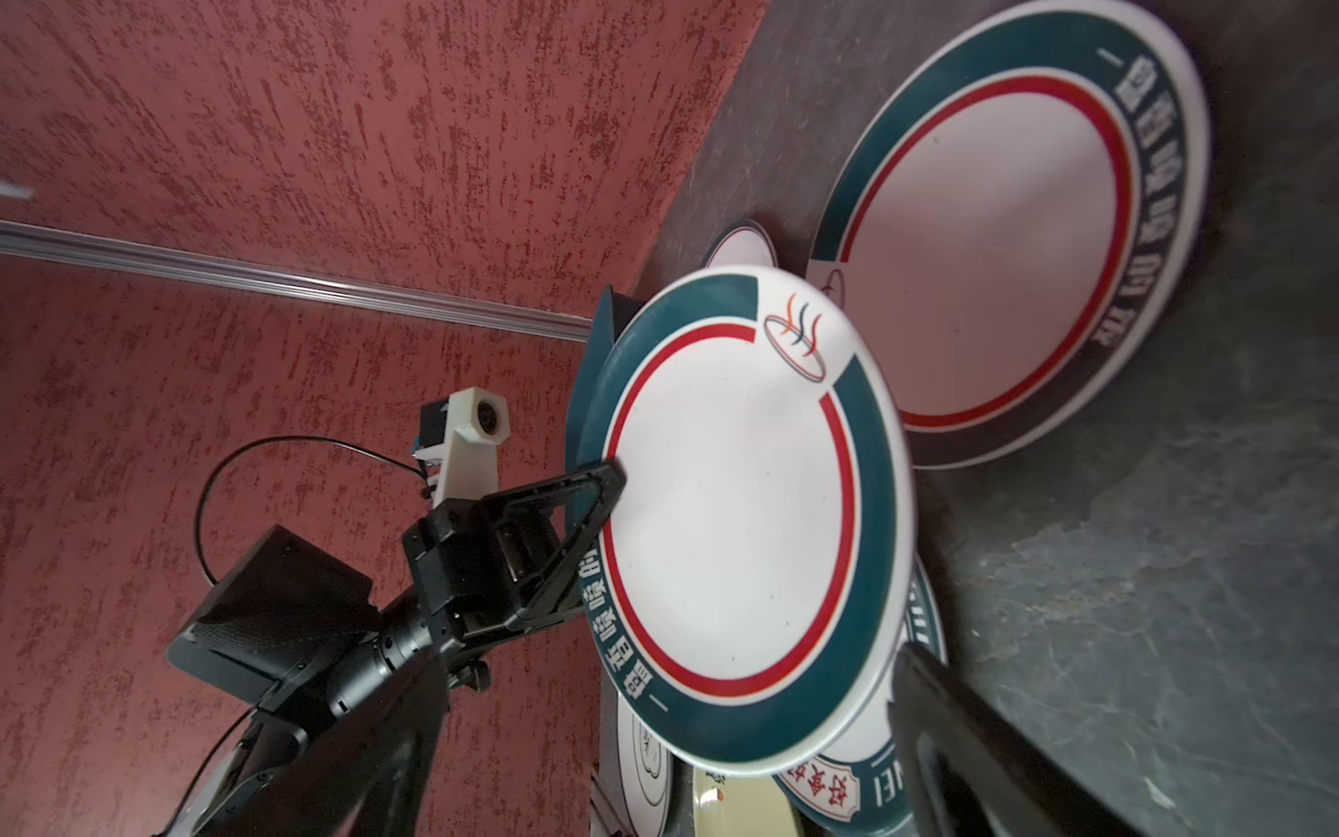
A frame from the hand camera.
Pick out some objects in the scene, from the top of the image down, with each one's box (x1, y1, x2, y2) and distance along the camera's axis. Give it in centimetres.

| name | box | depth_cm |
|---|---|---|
| white oval plate | [807, 0, 1209, 468] | 19.9 |
| white oval plate | [703, 218, 777, 269] | 39.3 |
| white oval plate | [578, 266, 915, 776] | 18.3 |
| white oval plate | [617, 696, 674, 837] | 51.1 |

